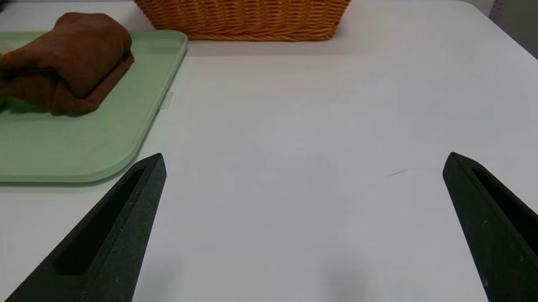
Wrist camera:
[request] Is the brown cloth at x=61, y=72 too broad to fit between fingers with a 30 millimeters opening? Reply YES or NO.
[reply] YES.
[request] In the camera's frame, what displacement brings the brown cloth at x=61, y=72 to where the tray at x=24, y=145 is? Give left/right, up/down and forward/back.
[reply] Left 29 millimeters / down 60 millimeters / back 2 millimeters.
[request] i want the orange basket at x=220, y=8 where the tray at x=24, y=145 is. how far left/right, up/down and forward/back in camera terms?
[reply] Left 143 millimeters / down 168 millimeters / back 121 millimeters.
